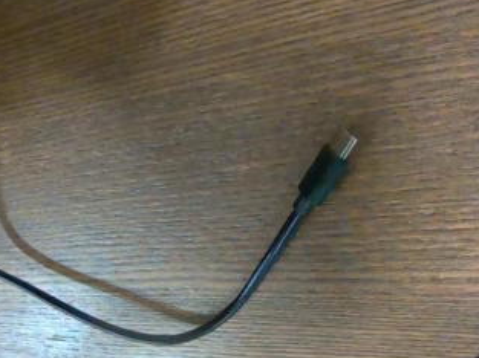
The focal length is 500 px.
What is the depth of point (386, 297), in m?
0.151
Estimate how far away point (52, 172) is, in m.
0.198
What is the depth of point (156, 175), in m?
0.177
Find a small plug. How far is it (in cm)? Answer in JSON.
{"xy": [326, 170], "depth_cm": 15.0}
